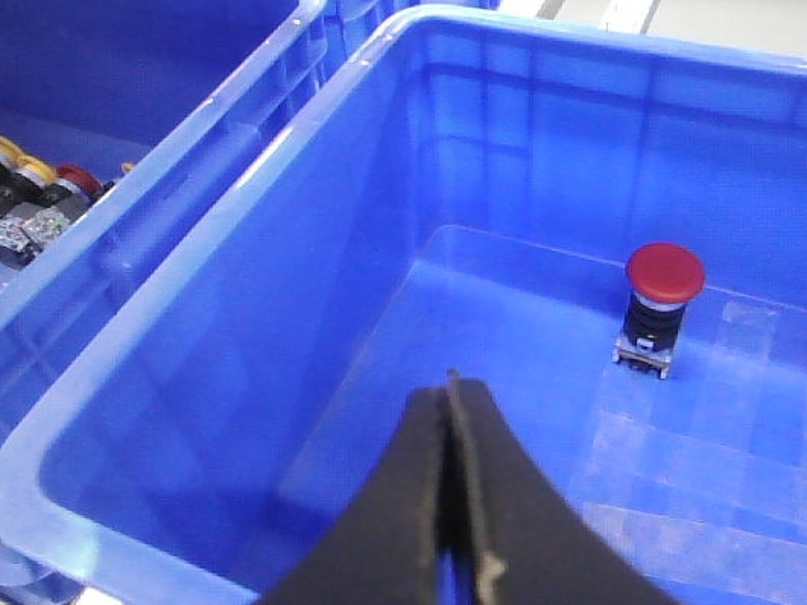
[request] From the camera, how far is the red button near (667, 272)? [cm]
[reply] ~38.3 centimeters
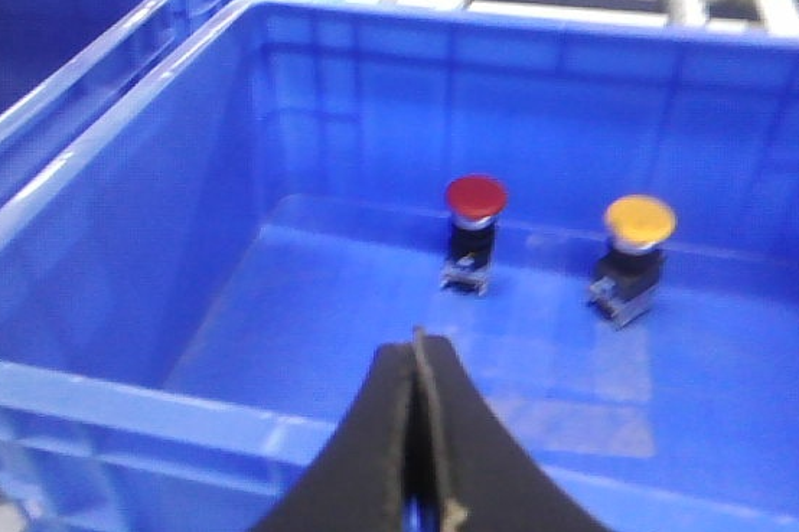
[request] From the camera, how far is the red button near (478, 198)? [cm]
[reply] ~43.9 centimeters
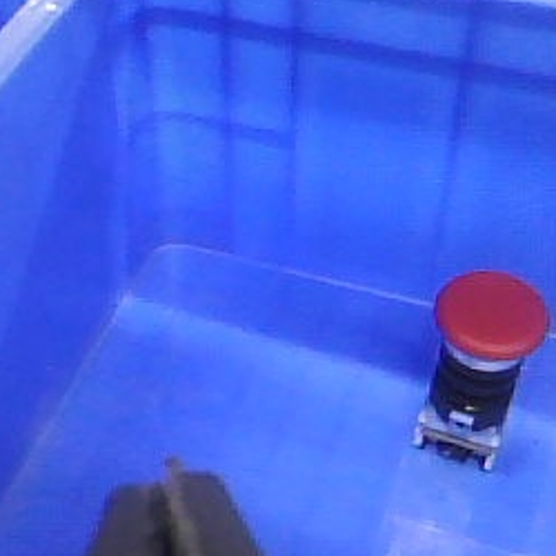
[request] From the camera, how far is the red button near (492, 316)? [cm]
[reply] ~38.3 centimeters
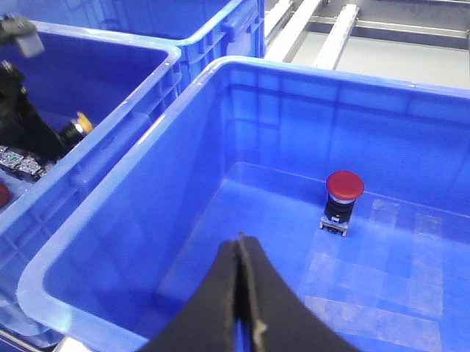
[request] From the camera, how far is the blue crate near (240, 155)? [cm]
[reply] ~51.3 centimeters
